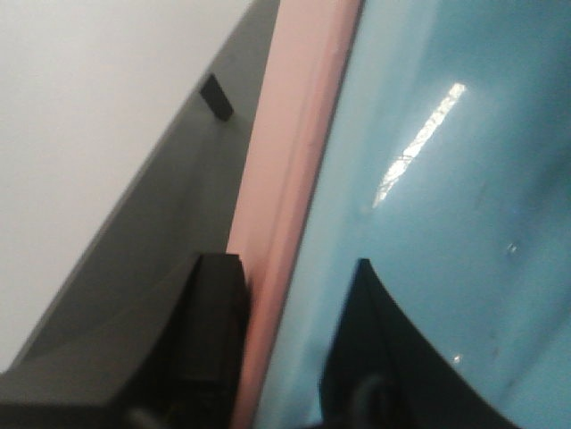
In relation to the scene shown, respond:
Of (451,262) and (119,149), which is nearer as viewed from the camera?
(451,262)

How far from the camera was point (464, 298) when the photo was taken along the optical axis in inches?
8.04

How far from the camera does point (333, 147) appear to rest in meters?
0.09

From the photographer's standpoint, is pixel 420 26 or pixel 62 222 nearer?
pixel 420 26

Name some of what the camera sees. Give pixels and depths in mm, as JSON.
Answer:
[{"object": "white table", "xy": [79, 115], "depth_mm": 367}, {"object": "pink bin", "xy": [286, 162], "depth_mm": 105}]

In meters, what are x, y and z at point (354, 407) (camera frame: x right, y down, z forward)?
(0.014, 0.038, 0.079)

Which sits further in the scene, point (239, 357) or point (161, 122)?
point (161, 122)

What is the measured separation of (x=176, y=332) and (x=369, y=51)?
0.07 m

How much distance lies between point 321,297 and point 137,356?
3.7cm

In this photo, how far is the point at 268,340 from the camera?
0.10m

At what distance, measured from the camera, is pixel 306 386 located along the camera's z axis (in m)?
0.09

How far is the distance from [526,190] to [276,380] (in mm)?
167

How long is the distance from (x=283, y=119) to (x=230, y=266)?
0.04 m

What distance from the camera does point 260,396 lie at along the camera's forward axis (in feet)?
0.31

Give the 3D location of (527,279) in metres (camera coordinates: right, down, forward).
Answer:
(0.118, 0.039, 0.208)

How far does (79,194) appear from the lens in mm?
360

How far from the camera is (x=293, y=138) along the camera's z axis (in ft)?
0.34

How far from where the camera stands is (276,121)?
11.5 cm
